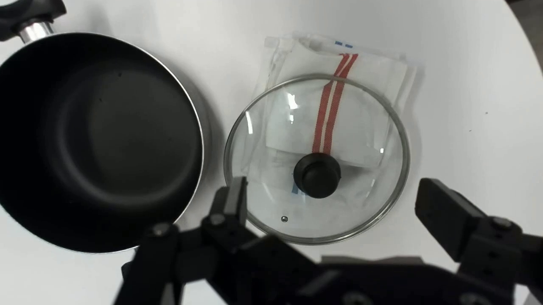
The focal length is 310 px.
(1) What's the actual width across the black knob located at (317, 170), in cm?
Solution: roughly 6.1cm
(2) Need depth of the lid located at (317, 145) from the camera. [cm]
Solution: Approximately 42.0cm.
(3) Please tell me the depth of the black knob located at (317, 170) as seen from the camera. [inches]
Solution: Close to 15.8in.
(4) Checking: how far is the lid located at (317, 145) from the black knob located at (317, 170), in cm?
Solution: Straight line: 3.9cm.
